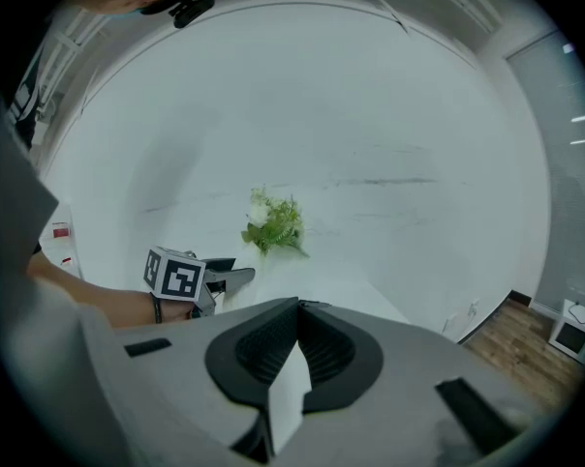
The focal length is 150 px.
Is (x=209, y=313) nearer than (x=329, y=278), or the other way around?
(x=209, y=313)

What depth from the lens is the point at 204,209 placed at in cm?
38.8

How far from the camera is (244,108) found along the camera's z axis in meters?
0.35

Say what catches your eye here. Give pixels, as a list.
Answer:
- flowers (273, 224)

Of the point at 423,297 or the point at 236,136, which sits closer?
the point at 236,136

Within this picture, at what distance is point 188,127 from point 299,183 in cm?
41.6

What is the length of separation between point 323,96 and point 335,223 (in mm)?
406

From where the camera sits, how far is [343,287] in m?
0.42

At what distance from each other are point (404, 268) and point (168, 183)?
0.83 metres

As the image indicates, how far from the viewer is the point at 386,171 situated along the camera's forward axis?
37.6 centimetres

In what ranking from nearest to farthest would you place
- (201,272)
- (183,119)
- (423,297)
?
1. (201,272)
2. (183,119)
3. (423,297)

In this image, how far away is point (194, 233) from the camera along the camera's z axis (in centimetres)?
39.6

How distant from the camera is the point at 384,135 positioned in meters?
0.36

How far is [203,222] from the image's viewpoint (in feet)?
1.29

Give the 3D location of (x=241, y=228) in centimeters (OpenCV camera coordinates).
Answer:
(-14.1, -1.3, 39.5)

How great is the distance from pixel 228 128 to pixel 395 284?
2.411ft

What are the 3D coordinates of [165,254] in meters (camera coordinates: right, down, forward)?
(-0.165, 0.029, 0.157)

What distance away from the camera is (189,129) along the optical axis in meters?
0.35
